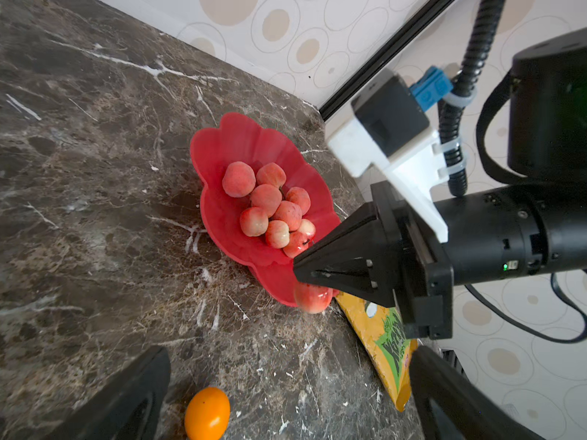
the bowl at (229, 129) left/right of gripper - Left
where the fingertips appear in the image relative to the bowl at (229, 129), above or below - Below
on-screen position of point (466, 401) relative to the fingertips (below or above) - Below
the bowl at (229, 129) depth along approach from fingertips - 27 centimeters
